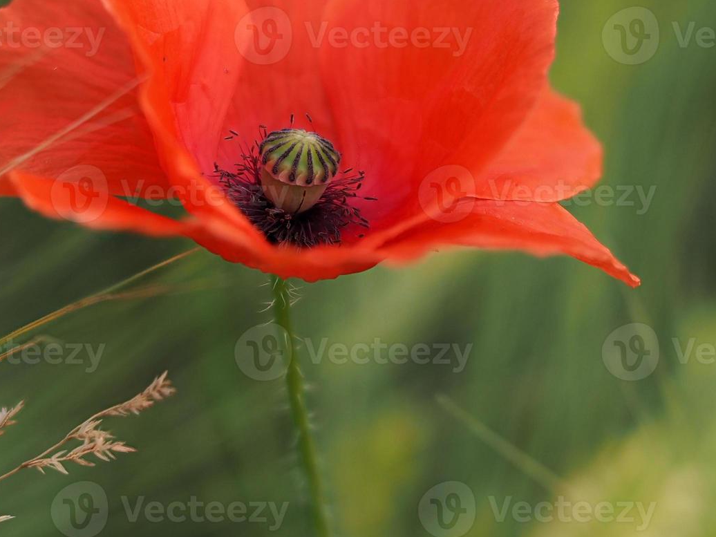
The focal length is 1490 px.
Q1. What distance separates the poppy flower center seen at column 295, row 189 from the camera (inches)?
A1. 7.2 inches.

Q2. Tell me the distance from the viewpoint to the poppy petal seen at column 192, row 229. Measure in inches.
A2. 5.9 inches.

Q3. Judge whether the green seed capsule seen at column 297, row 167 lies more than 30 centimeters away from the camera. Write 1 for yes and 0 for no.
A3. 0

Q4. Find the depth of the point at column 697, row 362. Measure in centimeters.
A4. 23.6 centimeters.

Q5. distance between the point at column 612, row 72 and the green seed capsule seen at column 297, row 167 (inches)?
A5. 3.3 inches.

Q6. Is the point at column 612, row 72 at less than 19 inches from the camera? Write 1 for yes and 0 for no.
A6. 1

